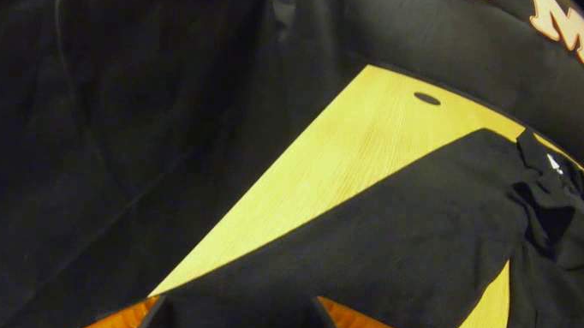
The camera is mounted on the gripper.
how much farther the point at column 247, row 54 is than the point at column 91, row 16 (m) = 0.468
closer: the point at column 58, row 33 or the point at column 386, row 41 = point at column 58, row 33
d(the point at column 55, row 253, the point at column 386, row 41) (m) = 0.878
greater camera distance (the point at column 55, row 253, the point at column 339, row 34) = point at column 339, row 34
depth reading for the point at column 270, row 233 (m) = 0.169
